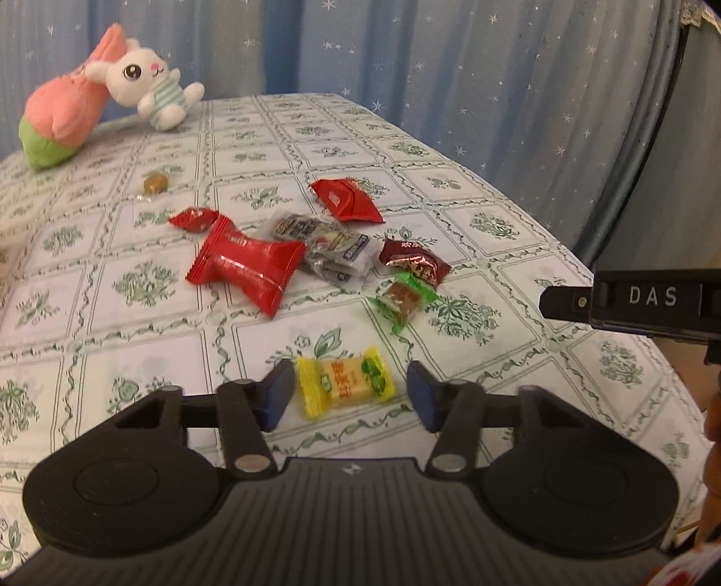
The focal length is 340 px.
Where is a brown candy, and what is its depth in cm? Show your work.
Location: (414, 259)
Opposite edges: (383, 246), (445, 275)
Span in the image = √((445 − 383)² + (275 − 246)²) = 68 px
Physical span ≈ 5.0 cm
Distance from the camera = focal length × physical span ÷ span in the image = 340 × 5.0 ÷ 68 = 25.0 cm
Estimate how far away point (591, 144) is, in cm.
81.1
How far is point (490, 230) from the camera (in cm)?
30.1
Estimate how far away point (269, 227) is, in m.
0.232
